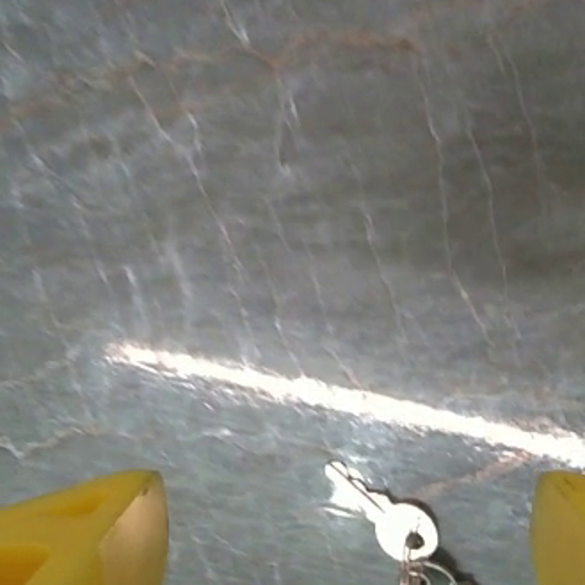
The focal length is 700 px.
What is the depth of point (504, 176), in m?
0.144
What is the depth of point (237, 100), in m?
0.156
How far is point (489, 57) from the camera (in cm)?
14.1
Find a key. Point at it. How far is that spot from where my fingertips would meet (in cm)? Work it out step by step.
Where the fingertips would meet: pixel (349, 502), depth ≈ 9.3 cm
Key: pixel (404, 527), depth ≈ 16.3 cm
Forward = object depth - fingertip depth = 16.3 - 9.3 = 7.0 cm
Right of the fingertips ≈ 1.3 cm
Down from the fingertips ≈ 3.2 cm
Total distance = √(forward² + right² + down²) = √(7.0² + 1.3² + 3.2²) = 7.8 cm
